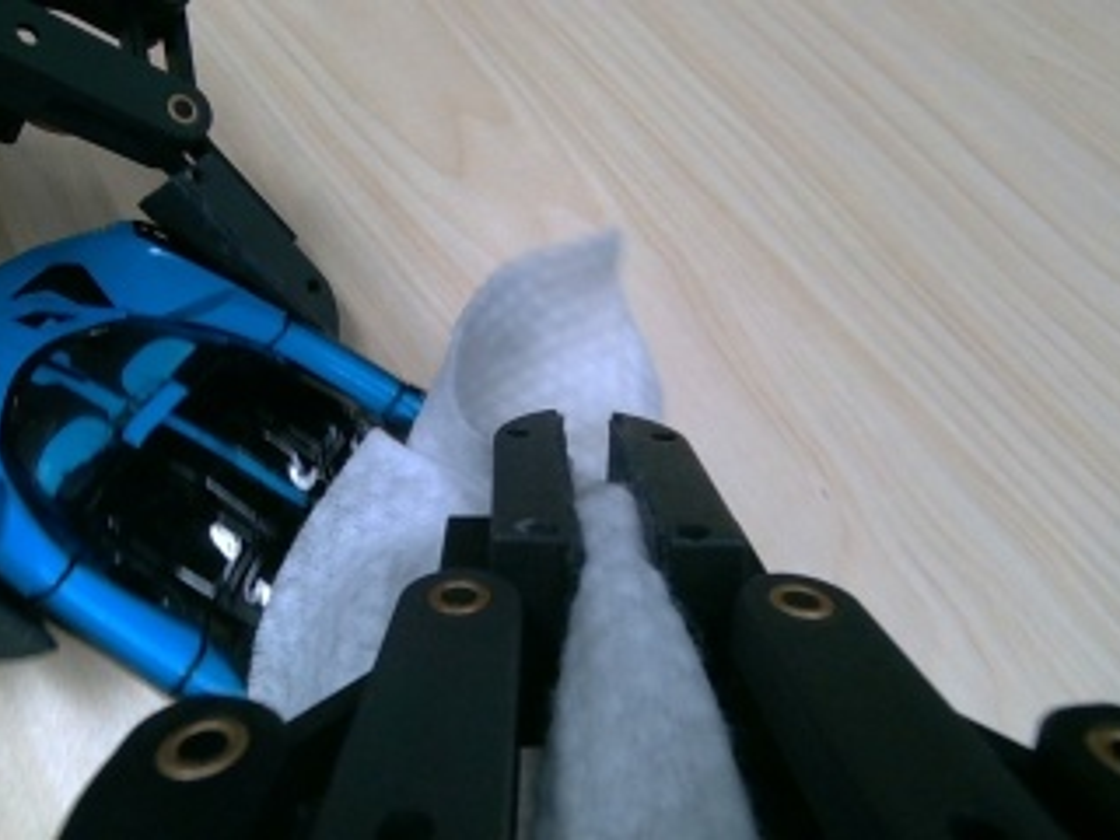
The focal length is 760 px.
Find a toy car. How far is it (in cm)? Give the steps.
Pixel: (113, 421)
Opposite edges: (19, 594), (217, 277)
Apparent span = √((217 - 19)² + (594 - 277)²) = 374 px
Physical span ≈ 6.1 cm
Depth = focal length · physical span / apparent span = 760 · 6.1 / 374 = 12.4 cm
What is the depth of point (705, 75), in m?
0.215
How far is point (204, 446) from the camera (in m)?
0.123
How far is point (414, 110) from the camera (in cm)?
19.8
